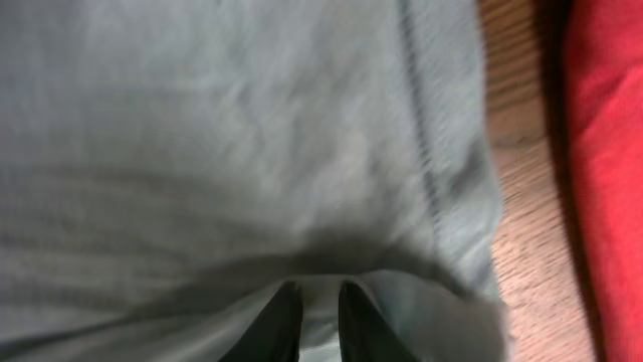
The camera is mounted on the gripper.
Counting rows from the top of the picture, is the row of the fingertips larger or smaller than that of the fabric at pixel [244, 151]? larger
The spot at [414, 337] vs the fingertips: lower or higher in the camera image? lower
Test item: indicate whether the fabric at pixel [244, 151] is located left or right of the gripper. left
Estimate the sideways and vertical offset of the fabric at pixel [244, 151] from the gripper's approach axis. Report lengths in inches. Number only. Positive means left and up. (0.8, 1.6)
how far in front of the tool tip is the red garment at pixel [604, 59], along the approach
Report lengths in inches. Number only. 1.0
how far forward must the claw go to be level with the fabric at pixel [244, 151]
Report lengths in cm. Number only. 1.4
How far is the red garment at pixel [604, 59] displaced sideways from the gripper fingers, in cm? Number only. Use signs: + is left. -8.0
